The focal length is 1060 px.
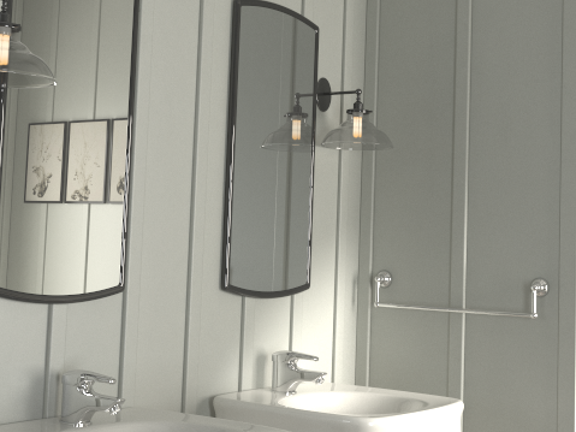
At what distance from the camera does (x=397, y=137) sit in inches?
140

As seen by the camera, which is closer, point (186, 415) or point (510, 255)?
point (186, 415)

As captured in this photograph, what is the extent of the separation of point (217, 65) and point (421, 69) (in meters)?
0.83

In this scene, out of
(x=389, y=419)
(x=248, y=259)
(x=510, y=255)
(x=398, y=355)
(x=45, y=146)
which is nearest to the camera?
(x=45, y=146)

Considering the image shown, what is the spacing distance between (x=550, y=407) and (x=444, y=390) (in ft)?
1.16

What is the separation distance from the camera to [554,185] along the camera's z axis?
3.22 meters

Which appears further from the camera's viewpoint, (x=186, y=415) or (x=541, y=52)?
(x=541, y=52)

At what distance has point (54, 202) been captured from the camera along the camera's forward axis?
2.48 meters

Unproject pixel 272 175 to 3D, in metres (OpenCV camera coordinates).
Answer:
(-0.05, -0.12, 3.17)

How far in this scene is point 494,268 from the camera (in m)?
3.32

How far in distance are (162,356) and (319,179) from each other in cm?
87

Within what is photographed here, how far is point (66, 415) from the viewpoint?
2453 mm

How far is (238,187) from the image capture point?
9.97ft

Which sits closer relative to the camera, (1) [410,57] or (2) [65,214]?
(2) [65,214]

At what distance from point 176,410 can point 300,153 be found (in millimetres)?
889

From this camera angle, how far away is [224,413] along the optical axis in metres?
2.91

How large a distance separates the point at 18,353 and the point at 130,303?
354 millimetres

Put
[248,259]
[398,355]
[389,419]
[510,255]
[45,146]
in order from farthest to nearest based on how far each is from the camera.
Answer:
[398,355] > [510,255] > [248,259] > [389,419] > [45,146]

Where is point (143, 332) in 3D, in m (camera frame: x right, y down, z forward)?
(-0.37, 0.30, 2.76)

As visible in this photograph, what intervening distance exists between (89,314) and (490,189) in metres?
1.38

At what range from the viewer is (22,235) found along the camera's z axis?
7.89ft

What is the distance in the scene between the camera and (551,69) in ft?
10.6

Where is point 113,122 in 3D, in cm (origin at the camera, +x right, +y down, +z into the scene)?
(-43, -23, 263)
